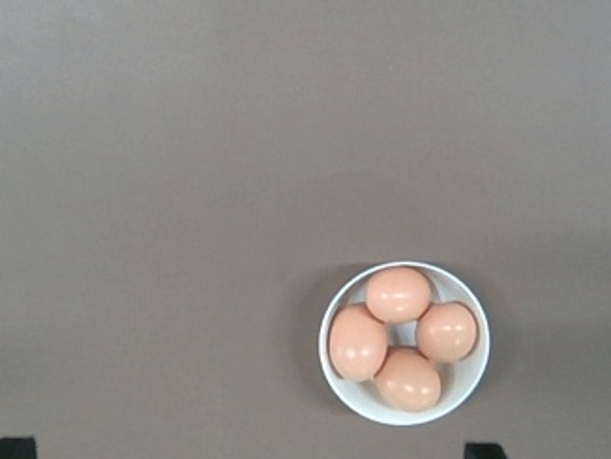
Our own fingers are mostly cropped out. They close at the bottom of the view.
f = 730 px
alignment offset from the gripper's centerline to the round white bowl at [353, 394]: Right 49 mm and down 123 mm
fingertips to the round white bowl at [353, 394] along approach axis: 339 mm
